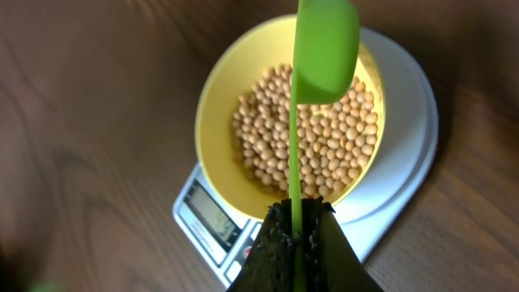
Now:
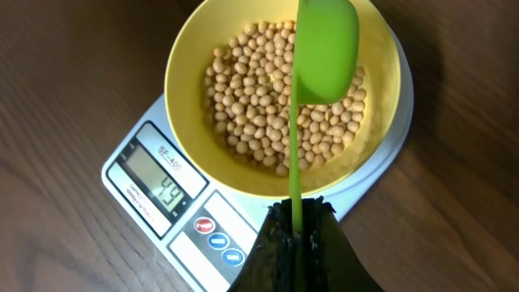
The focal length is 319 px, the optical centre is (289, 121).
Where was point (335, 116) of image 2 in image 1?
[350, 141]
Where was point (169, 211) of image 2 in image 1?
[224, 241]
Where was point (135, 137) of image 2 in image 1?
[196, 179]
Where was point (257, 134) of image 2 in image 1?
[279, 166]
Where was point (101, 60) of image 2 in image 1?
[173, 118]
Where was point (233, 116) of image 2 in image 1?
[259, 152]
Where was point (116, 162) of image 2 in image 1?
[183, 201]
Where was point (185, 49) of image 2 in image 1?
[213, 101]
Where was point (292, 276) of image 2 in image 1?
on the gripper
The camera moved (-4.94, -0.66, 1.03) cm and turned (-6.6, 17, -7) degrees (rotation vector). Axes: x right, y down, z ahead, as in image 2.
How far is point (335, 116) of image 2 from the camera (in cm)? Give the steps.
In image 1: (350, 141)
Lens distortion: small
With the camera's turn undone = (350, 141) rotated by (6.6, -17, 7) degrees = (254, 105)
Parallax in x = 254 - 335 = -81 px
Pixels from centre = 254 - 289 = -35 px
Depth = (focal length × move right - pixels from centre × move ahead) / parallax = (319 × (-4.94) - (-35) × 1.03) / (-81) = (-1575.86 - (-36.05)) / (-81) = -1539.81 / (-81) = 19.0 cm
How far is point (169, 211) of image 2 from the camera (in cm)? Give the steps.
In image 1: (224, 241)
Lens distortion: small
With the camera's turn undone = (224, 241) rotated by (6.6, -17, 7) degrees = (107, 197)
Parallax in x = 107 - 169 = -62 px
Pixels from centre = 107 - 289 = -182 px
Depth = (focal length × move right - pixels from centre × move ahead) / parallax = (319 × (-4.94) - (-182) × 1.03) / (-62) = (-1575.86 - (-187.46)) / (-62) = -1388.4 / (-62) = 22.4 cm
